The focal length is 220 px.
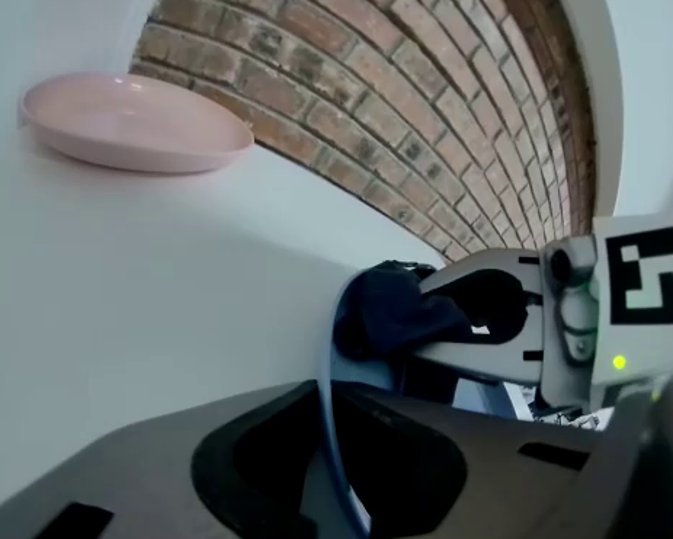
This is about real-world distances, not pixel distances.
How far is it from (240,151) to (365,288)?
0.169 metres

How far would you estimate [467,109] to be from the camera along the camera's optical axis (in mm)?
368

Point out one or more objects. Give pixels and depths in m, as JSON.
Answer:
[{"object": "pink plate", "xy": [135, 125], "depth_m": 0.160}, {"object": "cloth", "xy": [384, 314], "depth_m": 0.138}]

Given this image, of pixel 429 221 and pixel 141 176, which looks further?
pixel 429 221

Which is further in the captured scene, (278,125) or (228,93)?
(278,125)

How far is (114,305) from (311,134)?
0.381 m

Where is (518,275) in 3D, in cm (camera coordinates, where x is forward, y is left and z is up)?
(13.1, -12.7, -0.3)

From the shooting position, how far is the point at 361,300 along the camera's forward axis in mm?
143

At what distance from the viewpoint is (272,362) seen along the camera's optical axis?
10.8 centimetres

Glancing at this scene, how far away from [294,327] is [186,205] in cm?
12.1

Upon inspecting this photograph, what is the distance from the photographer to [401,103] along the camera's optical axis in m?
0.342

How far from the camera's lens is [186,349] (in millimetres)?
84

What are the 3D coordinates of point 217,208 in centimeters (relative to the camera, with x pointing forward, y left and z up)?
(16.0, 9.6, 5.1)

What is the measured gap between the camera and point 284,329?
128 mm

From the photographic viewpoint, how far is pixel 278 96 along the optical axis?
0.290 metres

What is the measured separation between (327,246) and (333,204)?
0.132 meters

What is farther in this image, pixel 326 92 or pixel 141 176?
pixel 326 92

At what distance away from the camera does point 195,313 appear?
97 mm
